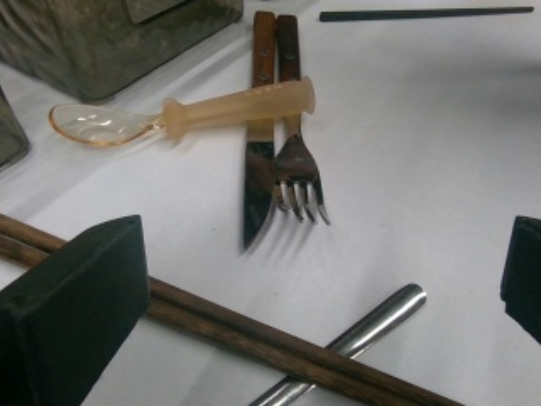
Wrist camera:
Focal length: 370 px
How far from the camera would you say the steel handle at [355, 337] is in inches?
Around 5.2 inches.
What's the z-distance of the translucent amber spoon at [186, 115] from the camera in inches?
It's 7.4 inches away.
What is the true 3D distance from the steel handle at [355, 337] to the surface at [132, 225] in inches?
Around 3.6 inches, point to point.
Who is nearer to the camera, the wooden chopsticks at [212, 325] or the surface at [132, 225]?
The surface at [132, 225] is in front.
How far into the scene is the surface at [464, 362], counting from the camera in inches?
It's roughly 5.1 inches from the lens.
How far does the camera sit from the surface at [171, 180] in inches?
Somewhere near 6.9 inches.
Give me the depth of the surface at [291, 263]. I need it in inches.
Approximately 6.0 inches.
